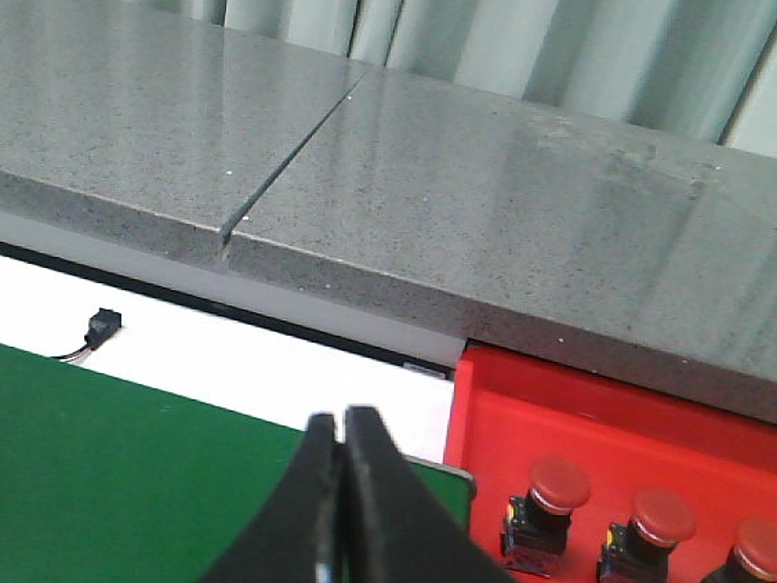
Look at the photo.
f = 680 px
I need to line up with the round red button cap at (561, 485). How far sideways (cm)? right: 13.1
State the up/down offset of the round red button cap at (561, 485) from the gripper's pointing line in the tool frame. Use cm. down: 19.5
How deep is the round red button cap at (561, 485) relative to the fingertips, in the gripper's pointing direction (cm)? Number only. 24.9
